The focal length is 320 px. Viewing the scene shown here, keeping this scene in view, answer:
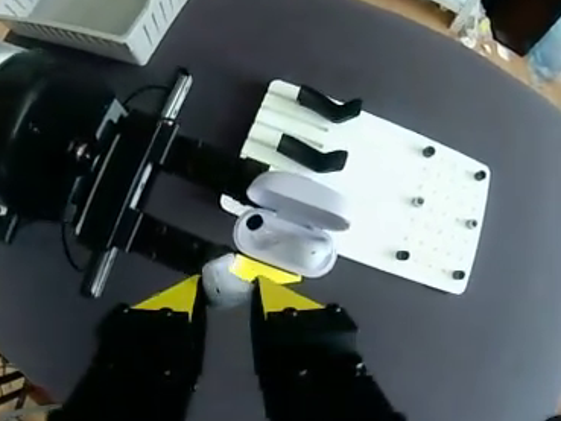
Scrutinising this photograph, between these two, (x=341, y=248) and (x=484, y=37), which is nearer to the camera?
(x=341, y=248)

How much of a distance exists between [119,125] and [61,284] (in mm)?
271

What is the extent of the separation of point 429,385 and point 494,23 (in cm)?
169.2

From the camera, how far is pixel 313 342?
81mm

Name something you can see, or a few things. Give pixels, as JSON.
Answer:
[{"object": "earbud", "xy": [222, 277]}]

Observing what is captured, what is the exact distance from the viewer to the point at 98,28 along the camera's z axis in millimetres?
359

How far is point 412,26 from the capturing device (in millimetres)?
378

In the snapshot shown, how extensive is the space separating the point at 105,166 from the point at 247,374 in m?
0.264

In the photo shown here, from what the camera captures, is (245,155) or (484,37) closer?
(245,155)

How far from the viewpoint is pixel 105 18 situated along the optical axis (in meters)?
0.362

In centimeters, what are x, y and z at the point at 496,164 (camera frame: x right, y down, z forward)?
(29.0, -4.8, 35.5)

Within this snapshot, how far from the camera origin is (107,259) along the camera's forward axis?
0.491 feet

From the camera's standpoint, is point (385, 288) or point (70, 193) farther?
point (385, 288)

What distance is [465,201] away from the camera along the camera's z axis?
33.9 centimetres

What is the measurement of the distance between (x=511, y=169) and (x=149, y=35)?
1.660ft

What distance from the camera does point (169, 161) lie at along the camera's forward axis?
15.5 cm

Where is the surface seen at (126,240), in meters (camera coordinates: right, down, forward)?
(-0.075, 0.017, 0.146)

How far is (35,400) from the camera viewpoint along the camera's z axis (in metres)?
0.891
